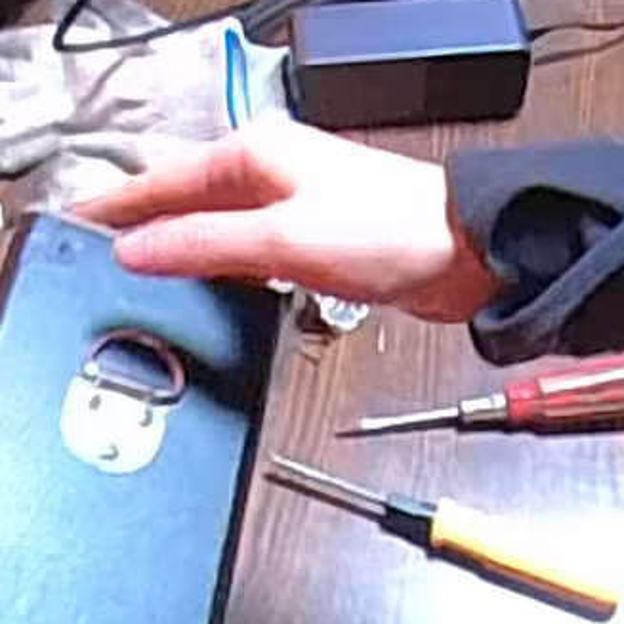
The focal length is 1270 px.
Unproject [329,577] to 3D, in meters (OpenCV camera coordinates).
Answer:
(0.007, 0.116, 0.572)

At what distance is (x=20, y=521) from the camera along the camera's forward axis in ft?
1.150

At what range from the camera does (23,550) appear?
0.347 metres

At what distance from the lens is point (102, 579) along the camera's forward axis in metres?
0.352

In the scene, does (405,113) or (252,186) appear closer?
(252,186)

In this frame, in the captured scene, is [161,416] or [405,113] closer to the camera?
[161,416]

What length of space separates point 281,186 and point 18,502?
119 mm

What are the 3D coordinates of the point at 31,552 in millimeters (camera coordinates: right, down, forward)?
(-77, 66, 348)

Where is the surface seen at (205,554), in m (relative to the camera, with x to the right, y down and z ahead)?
(-0.031, 0.069, 0.368)

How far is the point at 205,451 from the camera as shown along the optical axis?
38.5 centimetres

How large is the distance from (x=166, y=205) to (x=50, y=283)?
44 mm

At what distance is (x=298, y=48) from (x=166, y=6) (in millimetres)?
139

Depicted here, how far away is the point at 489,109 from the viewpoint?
2.343 ft

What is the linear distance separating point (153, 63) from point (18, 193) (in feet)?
0.342

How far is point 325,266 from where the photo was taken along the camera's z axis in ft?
1.172

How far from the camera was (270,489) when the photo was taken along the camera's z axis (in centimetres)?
58.5

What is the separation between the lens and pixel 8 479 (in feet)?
1.163

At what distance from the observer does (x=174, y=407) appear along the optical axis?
0.386 m

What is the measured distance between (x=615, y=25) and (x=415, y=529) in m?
0.338

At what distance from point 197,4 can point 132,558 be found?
516 millimetres
